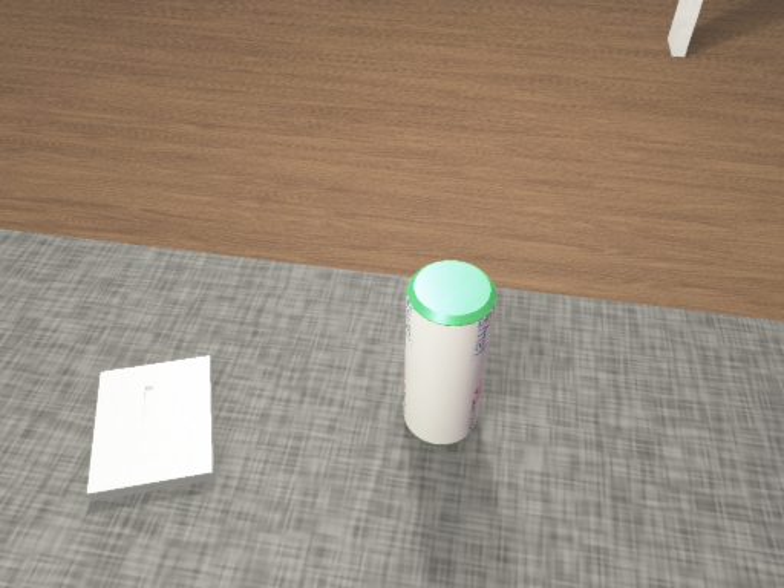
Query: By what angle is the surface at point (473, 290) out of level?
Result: 0 degrees
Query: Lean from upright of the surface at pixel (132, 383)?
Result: 90 degrees
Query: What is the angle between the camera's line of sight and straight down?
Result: 44 degrees
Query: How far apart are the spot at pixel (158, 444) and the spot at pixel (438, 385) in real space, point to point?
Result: 20 cm
